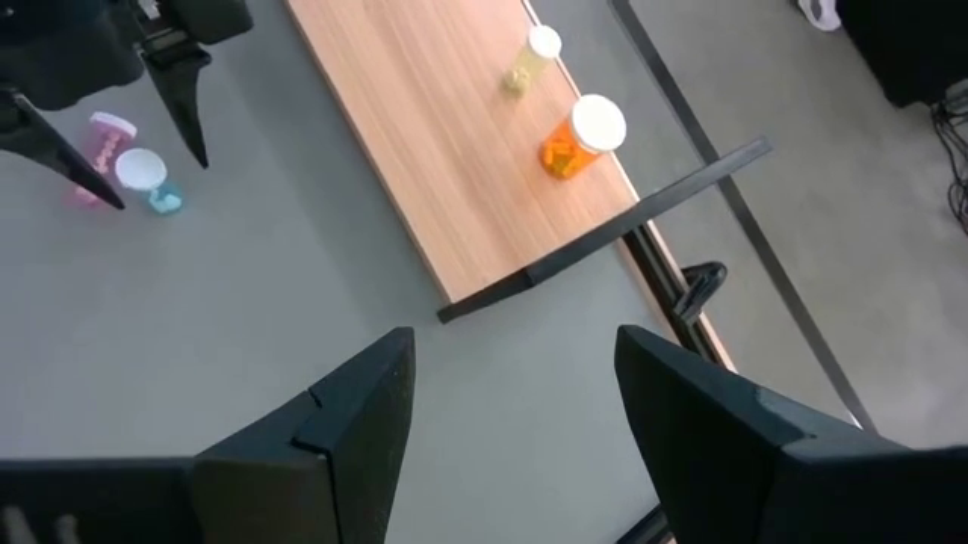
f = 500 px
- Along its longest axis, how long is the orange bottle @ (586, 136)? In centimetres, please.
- 7.4 cm.
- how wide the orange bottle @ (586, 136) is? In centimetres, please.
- 3.6 cm.
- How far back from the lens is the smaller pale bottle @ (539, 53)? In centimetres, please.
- 36.7 cm.
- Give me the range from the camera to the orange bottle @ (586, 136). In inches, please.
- 14.0 in.
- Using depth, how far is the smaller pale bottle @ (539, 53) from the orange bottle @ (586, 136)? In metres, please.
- 0.074 m.
